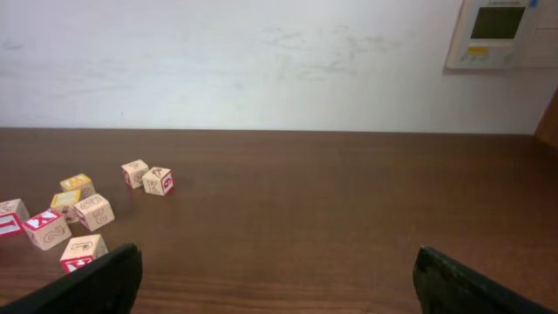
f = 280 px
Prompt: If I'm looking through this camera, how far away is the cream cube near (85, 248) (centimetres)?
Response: 28.6

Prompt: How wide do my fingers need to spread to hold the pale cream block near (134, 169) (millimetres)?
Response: 35

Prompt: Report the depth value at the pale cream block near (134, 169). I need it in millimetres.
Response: 426

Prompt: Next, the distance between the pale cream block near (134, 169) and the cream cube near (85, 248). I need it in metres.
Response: 0.159

